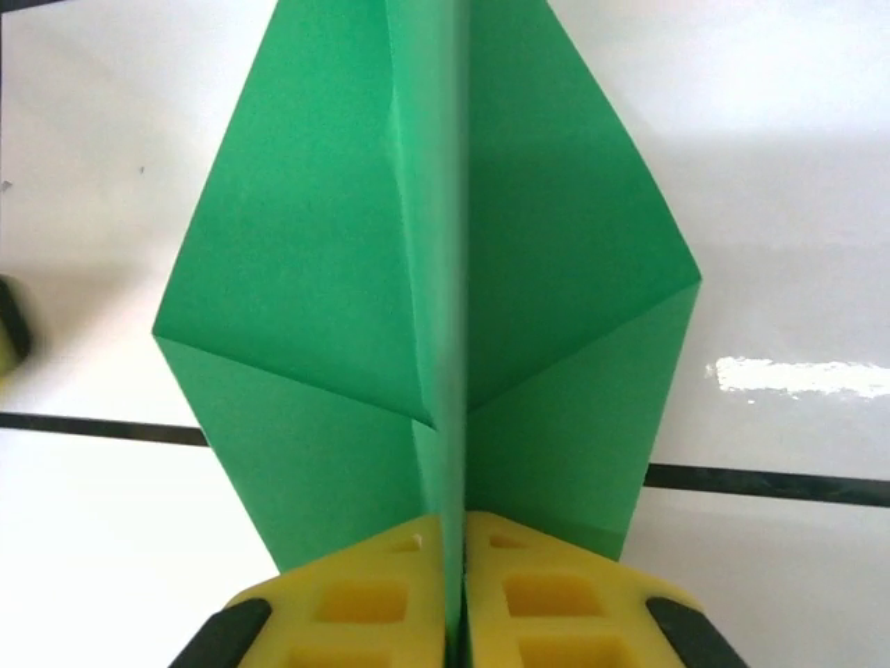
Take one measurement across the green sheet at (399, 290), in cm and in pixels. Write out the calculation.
Actual span ≈ 9.3 cm
Edge pixels: (192, 221), (670, 380)
Span in the image = √((670 − 192)² + (380 − 221)²) = 504 px
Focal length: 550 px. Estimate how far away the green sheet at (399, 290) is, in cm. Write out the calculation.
Distance from the camera = focal length × actual span / span in the image = 550 × 9.3 / 504 = 10.1 cm
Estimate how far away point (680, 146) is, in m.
0.089
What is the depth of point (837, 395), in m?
0.082
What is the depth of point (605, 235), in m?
0.092
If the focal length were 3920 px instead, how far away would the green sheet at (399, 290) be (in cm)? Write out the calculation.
Distance from the camera = focal length × actual span / span in the image = 3920 × 9.3 / 504 = 72.3 cm
